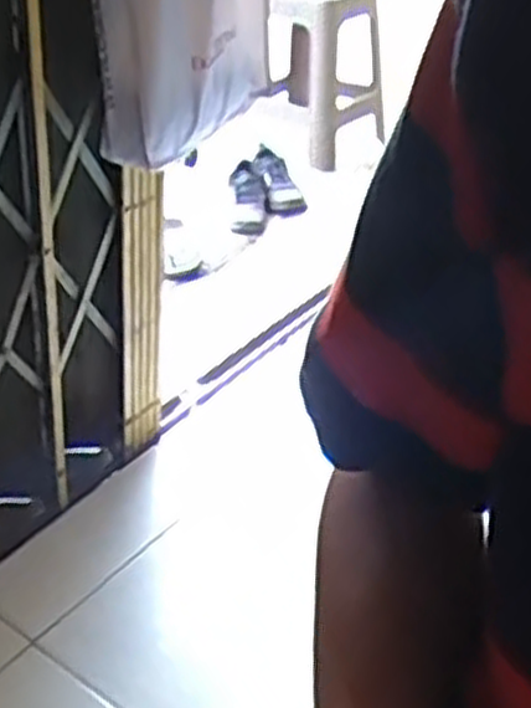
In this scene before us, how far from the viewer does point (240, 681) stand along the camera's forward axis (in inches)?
52.97

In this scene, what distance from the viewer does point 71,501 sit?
1.447 metres

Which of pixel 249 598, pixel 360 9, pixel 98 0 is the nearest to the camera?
pixel 98 0

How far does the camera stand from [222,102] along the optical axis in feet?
4.047

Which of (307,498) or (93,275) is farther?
(307,498)

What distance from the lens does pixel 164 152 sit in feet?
3.835

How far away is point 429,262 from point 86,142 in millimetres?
987

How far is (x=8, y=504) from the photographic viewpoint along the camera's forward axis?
143.2 cm

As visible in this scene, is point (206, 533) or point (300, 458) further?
point (300, 458)

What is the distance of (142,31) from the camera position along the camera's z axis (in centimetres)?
105.9

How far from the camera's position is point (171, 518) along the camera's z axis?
1.509 meters

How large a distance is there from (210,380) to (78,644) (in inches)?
24.25

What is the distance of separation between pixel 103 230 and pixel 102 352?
0.198 metres

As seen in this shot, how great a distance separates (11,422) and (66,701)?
371 mm

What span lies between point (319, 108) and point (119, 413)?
1.455 meters

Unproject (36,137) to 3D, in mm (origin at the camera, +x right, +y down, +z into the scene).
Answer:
(-275, -260, 1135)

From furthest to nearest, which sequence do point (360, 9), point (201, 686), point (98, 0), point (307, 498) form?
point (360, 9) > point (307, 498) > point (201, 686) > point (98, 0)

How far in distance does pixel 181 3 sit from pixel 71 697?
0.860 metres

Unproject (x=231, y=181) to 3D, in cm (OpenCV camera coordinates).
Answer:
(-8.6, -43.3, 238.5)

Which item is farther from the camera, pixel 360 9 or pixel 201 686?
pixel 360 9

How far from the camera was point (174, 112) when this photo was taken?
3.747ft

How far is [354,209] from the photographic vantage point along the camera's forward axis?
2670 millimetres

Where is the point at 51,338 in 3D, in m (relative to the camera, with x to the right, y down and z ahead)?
(-0.293, -0.021, 1.300)
